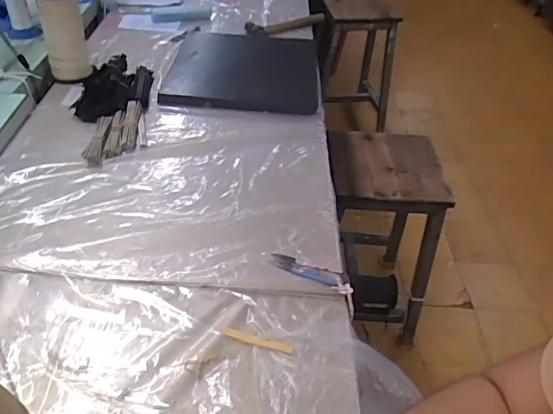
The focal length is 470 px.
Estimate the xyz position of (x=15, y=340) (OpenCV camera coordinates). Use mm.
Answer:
(-276, 141, 477)

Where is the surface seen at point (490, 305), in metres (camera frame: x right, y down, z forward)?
(0.653, 0.306, 1.516)

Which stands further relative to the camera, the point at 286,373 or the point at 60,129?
the point at 60,129

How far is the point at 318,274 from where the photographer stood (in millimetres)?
589

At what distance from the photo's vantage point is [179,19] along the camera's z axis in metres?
1.16

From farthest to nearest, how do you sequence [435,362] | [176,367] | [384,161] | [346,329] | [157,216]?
1. [435,362]
2. [384,161]
3. [157,216]
4. [346,329]
5. [176,367]

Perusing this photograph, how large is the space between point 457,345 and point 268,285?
3.354 ft

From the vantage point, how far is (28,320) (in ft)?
1.63

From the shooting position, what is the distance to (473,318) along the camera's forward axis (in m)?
1.47

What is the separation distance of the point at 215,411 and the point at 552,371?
0.29 m

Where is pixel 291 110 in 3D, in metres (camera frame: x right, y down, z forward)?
(0.026, -0.178, 0.885)

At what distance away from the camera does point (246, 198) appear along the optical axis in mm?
693

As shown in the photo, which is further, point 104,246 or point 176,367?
point 104,246

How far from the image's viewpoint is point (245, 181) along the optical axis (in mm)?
722

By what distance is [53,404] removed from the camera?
0.43 metres

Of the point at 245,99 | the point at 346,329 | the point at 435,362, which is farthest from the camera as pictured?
the point at 435,362

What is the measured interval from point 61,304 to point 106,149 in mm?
303

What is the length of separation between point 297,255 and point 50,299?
0.995 feet

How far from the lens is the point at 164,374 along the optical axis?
47.7cm

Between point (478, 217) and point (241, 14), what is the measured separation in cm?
116.2

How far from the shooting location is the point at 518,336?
1.45 meters

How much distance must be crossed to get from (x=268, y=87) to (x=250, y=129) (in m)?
0.13

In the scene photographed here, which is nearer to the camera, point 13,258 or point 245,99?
point 13,258
